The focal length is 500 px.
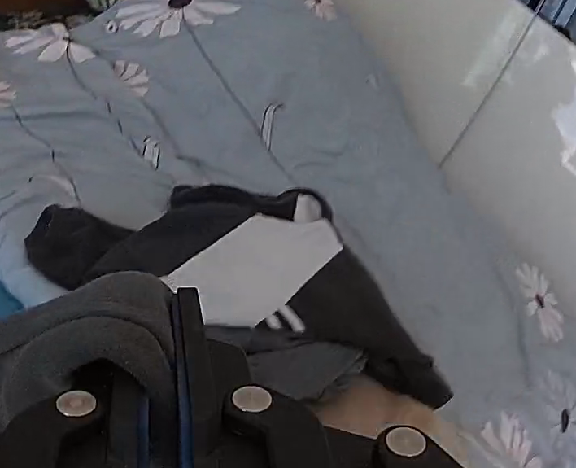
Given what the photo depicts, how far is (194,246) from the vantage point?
55.8cm

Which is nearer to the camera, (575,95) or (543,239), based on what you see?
(575,95)

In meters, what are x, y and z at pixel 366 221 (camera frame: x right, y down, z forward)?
(0.156, -0.021, 0.981)

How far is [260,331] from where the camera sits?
0.50 meters

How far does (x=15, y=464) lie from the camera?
0.06 metres

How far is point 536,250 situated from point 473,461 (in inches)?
42.58

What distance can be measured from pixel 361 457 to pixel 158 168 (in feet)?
2.34

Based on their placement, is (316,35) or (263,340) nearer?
(263,340)

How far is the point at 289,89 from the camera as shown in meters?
0.94

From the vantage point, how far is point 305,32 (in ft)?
3.18

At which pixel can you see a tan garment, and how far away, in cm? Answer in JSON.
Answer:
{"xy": [399, 404], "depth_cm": 56.4}

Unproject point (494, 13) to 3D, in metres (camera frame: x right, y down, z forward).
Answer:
(0.677, -0.632, 1.341)

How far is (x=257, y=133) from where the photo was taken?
91.0cm

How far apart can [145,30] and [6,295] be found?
60.2 centimetres

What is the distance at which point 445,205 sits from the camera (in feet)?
3.96

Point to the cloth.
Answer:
(32, 362)

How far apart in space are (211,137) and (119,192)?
0.24 metres

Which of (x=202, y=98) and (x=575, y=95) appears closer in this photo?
(x=202, y=98)

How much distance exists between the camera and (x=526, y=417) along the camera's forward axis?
788 mm
